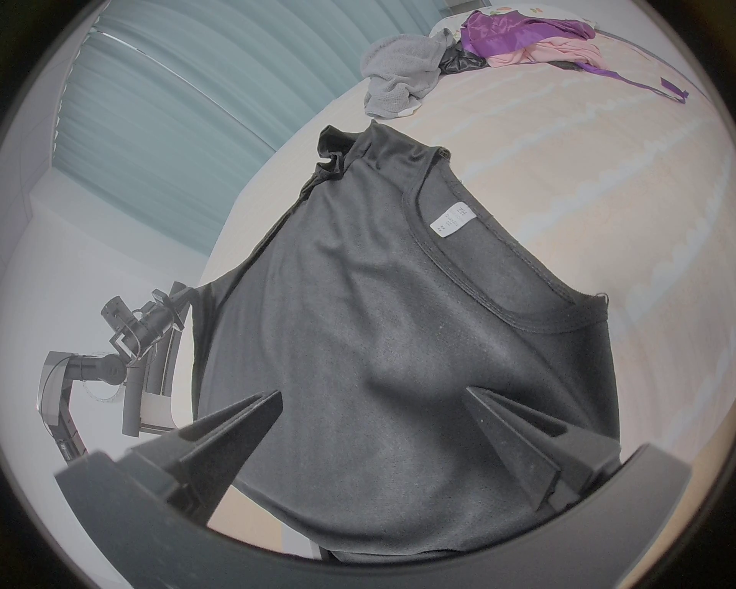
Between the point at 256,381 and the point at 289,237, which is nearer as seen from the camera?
the point at 256,381

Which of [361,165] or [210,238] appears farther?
[210,238]

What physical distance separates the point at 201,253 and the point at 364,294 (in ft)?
9.09

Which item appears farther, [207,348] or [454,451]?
[207,348]

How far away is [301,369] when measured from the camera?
16.7 cm

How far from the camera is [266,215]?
0.43 meters

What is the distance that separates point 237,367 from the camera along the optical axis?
23.8 centimetres

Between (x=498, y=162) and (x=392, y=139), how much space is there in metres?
0.13

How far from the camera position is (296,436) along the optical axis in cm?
14.2

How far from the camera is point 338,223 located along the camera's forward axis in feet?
0.71

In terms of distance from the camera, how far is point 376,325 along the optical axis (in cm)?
14.0

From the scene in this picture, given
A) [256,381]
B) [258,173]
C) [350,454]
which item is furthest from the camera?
[258,173]

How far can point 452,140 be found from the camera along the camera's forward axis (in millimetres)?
171

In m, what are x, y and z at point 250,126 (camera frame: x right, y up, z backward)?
(-0.851, 1.221, -1.032)

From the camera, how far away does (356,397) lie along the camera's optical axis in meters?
0.13

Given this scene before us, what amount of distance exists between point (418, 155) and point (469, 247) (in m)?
0.13

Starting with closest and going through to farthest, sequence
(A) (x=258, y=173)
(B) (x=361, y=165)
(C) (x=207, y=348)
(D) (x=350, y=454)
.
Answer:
(D) (x=350, y=454), (B) (x=361, y=165), (C) (x=207, y=348), (A) (x=258, y=173)

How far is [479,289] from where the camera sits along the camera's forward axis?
0.358 ft

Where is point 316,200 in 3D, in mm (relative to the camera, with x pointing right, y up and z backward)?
(-76, 140, -273)

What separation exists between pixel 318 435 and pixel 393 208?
20.0 cm

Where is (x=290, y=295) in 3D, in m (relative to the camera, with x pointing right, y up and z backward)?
(-0.089, -0.001, -0.219)

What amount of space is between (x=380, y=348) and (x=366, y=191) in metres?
0.17

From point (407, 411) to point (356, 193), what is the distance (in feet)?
0.73
